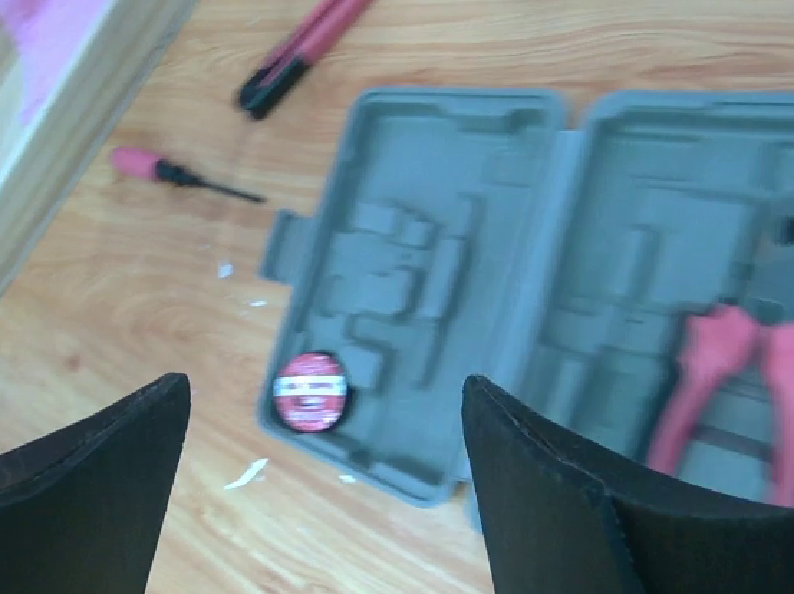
Along the gripper's axis, how far is the grey moulded plastic case at (x=398, y=270) ahead of the jaws?
=> 4.8 in
Does the end effector need a leftward or rightward shift to align with the grey moulded plastic case at (x=398, y=270)?
=> Right
